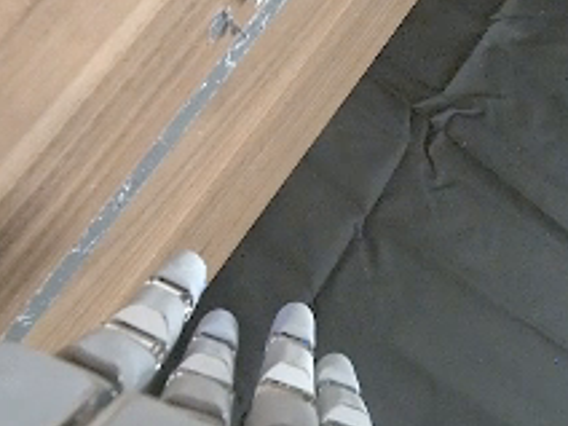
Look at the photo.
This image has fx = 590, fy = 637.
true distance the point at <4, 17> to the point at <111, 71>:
54mm.
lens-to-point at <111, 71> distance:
219mm.
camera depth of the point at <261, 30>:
309mm.
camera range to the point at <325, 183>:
565mm.
